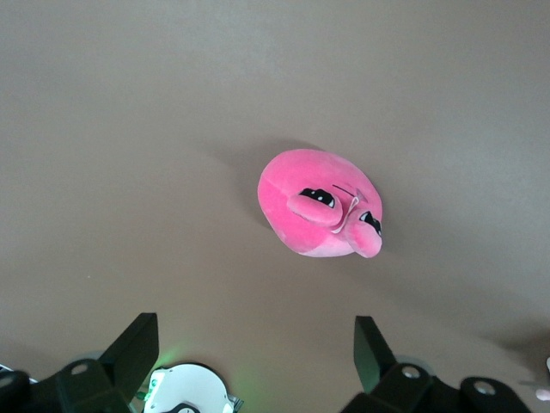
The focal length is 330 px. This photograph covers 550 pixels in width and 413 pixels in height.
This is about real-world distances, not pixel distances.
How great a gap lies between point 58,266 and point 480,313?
0.78 m

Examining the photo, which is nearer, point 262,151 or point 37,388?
point 37,388

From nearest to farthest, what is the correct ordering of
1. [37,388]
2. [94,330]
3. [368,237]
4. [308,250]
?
[37,388]
[368,237]
[308,250]
[94,330]

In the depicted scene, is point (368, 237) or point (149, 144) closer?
point (368, 237)

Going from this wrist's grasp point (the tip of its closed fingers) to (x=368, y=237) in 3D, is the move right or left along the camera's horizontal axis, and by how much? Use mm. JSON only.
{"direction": "right", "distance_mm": 112}

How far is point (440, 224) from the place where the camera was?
1.774 ft

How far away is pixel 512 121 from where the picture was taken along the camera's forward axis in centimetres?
48.6

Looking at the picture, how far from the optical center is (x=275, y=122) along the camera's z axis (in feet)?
1.70

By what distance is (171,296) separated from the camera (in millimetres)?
627

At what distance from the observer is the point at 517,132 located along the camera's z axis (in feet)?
1.60

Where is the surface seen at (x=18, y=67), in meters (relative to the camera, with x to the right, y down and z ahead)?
(-0.412, -0.227, 0.527)

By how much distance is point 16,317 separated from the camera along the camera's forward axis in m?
0.68

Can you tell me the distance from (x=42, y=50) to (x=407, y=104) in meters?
0.57

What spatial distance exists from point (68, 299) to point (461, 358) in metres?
0.76

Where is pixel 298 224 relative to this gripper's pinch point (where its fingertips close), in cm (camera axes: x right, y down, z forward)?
(3.8, -4.3, 26.7)

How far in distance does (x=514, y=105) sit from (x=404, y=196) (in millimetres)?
199

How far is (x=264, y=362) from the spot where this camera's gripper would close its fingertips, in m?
0.55

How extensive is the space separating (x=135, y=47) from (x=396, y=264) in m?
0.54

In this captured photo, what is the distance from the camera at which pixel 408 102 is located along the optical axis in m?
0.49

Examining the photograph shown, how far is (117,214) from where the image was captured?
0.59 metres

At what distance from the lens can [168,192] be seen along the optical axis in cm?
56.6

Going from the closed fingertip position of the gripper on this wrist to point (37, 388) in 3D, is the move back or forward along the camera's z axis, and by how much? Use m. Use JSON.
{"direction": "back", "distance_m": 0.062}

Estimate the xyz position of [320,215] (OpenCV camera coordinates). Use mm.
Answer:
(47, 6, 364)

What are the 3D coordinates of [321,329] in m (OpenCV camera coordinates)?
(0.083, 0.223, 0.620)

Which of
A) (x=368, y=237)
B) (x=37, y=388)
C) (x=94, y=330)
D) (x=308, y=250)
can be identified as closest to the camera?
(x=37, y=388)

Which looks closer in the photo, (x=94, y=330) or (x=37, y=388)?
(x=37, y=388)

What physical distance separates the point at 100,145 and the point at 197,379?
470mm
